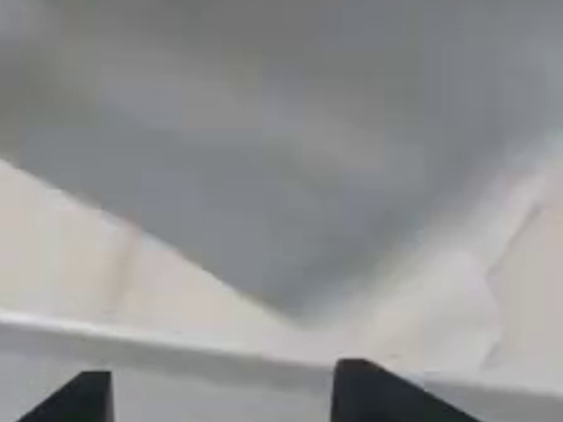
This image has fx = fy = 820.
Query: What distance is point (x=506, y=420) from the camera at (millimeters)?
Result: ~198 mm
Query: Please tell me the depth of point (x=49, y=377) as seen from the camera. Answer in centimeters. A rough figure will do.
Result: ~25 cm
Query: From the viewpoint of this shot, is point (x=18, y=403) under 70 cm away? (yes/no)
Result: Yes
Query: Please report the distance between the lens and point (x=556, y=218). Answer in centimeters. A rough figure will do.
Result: ~48 cm
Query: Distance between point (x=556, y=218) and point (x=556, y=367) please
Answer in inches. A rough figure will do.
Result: ~4 in
